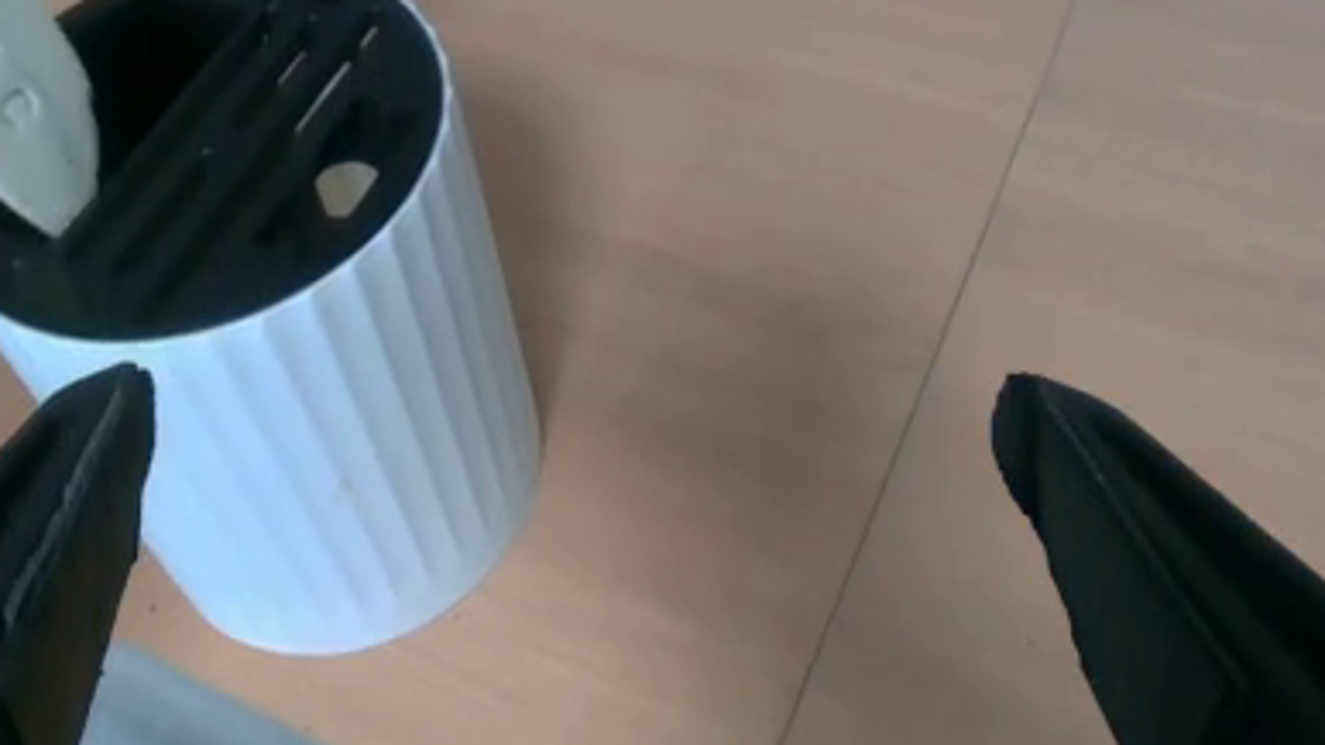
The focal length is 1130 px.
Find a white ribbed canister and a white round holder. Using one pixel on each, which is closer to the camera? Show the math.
White ribbed canister: pixel (348, 444), depth ≈ 32.0 cm
White round holder: pixel (310, 314), depth ≈ 27.8 cm
Compare the depths: 27.8 < 32.0
Closer to the camera: white round holder
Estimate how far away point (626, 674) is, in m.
0.42
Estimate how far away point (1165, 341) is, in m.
0.46
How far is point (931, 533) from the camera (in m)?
0.44
